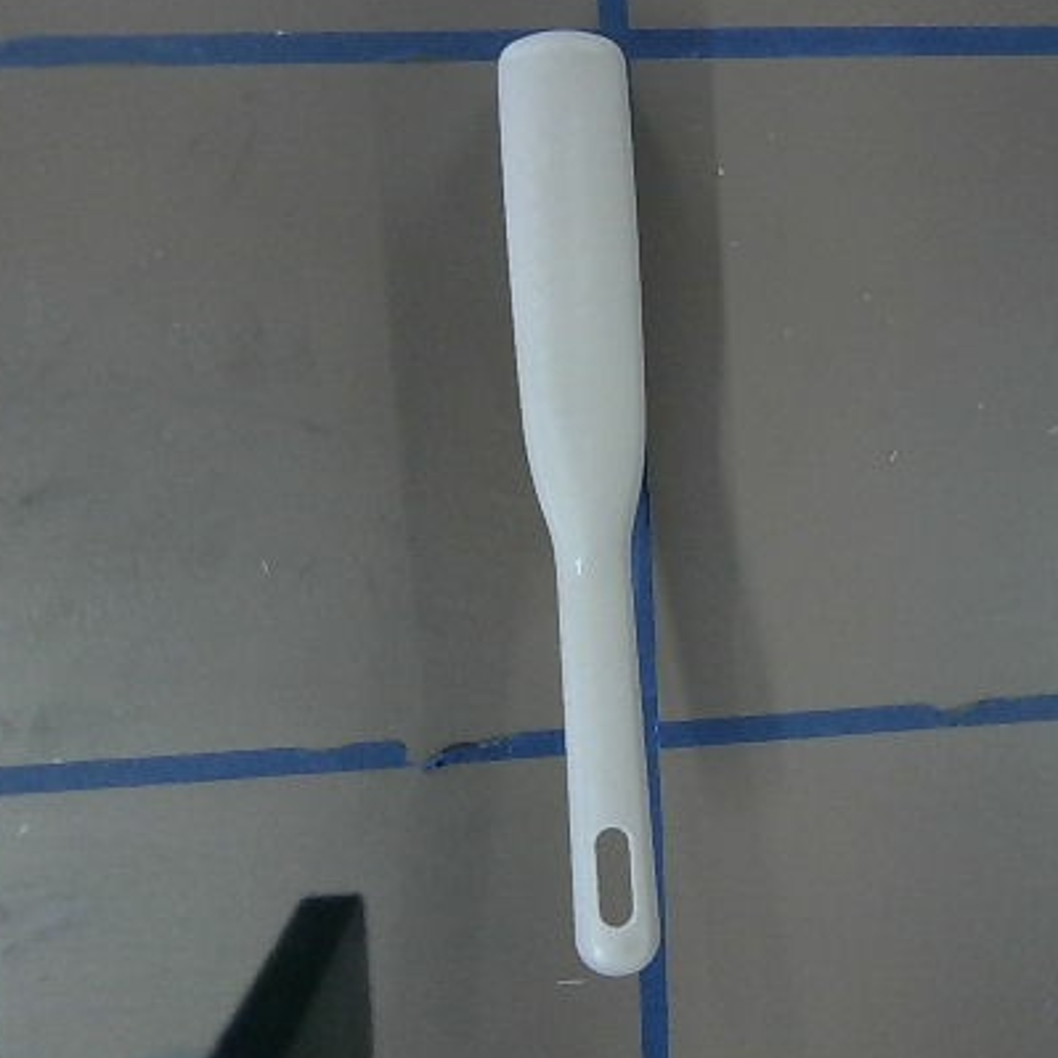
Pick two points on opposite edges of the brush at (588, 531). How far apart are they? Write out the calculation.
Actual size ≈ 27.6 cm
Endpoints: (560, 33), (614, 978)
Apparent size = √((614 - 560)² + (978 - 33)²) = 947 px
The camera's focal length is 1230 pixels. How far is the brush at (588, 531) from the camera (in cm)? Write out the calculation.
Depth = focal length × actual size / apparent size = 1230 × 27.6 / 947 = 35.8 cm
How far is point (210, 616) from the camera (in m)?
0.419
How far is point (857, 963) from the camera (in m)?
0.457
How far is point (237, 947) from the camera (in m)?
0.432
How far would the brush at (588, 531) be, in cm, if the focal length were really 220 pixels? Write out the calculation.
Depth = focal length × actual size / apparent size = 220 × 27.6 / 947 = 6.4 cm
